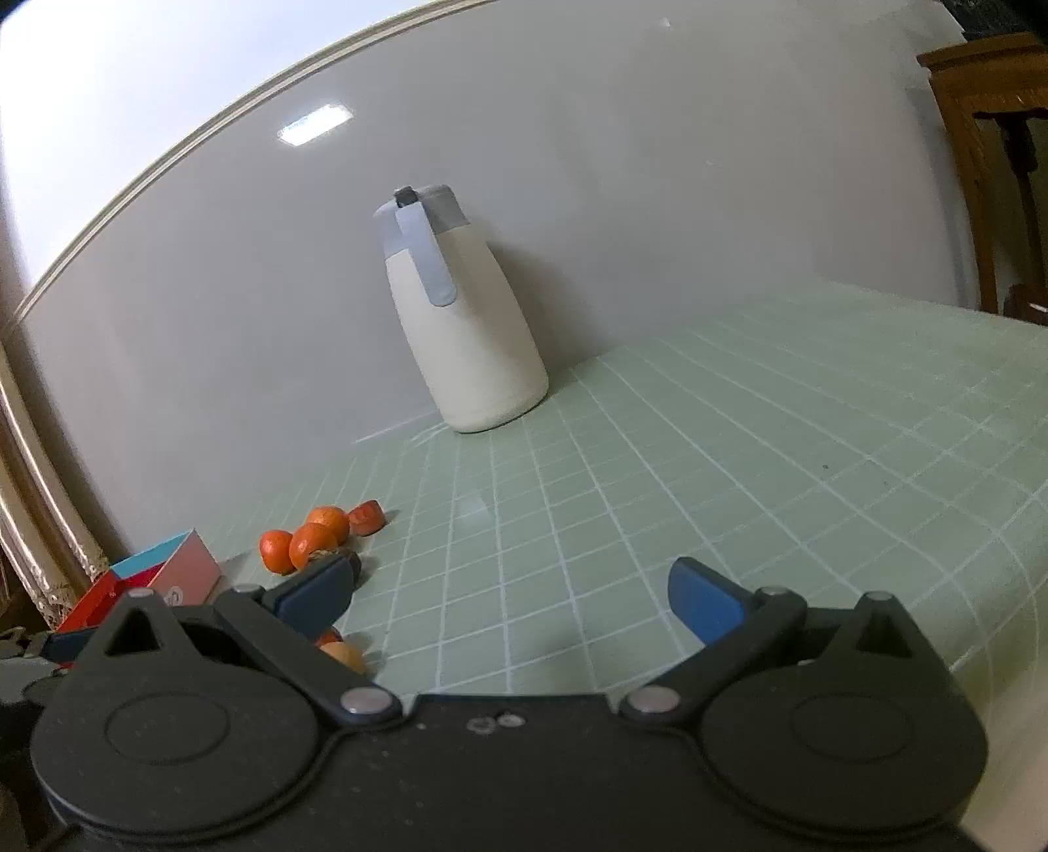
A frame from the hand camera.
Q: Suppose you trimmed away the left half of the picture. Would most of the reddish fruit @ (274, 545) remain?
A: no
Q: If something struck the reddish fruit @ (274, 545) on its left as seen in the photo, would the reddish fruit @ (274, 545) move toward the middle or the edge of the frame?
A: the middle
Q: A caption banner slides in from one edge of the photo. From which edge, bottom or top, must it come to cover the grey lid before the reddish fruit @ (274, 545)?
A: top
